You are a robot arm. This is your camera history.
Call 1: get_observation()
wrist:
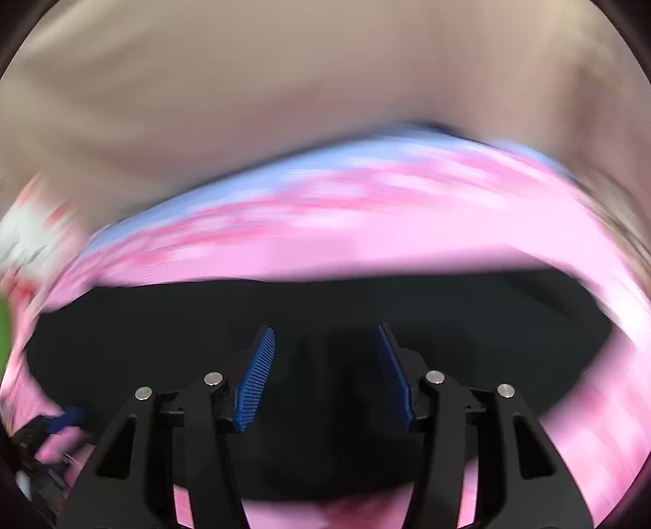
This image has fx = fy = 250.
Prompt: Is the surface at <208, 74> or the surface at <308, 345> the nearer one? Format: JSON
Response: {"result": "surface at <308, 345>"}

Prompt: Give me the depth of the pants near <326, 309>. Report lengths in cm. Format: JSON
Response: {"result_cm": 20.1}

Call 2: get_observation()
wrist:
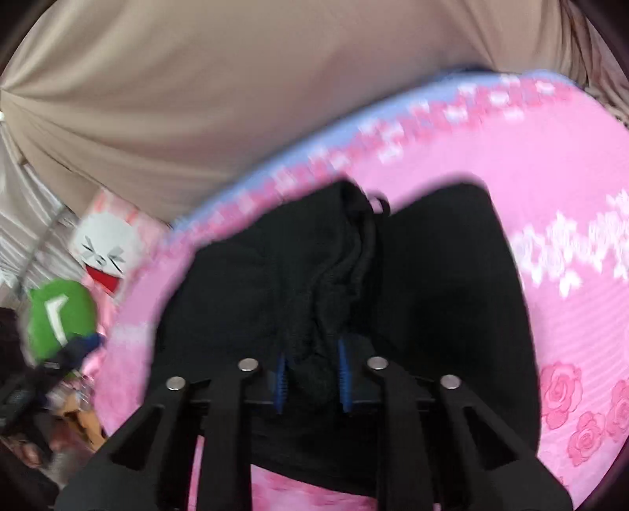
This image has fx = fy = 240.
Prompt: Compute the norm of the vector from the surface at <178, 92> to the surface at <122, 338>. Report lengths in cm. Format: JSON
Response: {"result_cm": 54.8}

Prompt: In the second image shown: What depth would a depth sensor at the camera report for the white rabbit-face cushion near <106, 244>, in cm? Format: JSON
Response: {"result_cm": 60.9}

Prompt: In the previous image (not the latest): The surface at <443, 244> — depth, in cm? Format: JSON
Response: {"result_cm": 22.3}

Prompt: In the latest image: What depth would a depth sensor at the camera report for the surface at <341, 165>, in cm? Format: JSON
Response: {"result_cm": 31.5}

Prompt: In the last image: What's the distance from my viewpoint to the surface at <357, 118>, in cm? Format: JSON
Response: {"result_cm": 38.2}

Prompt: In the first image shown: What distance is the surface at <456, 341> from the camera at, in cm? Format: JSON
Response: {"result_cm": 15.5}

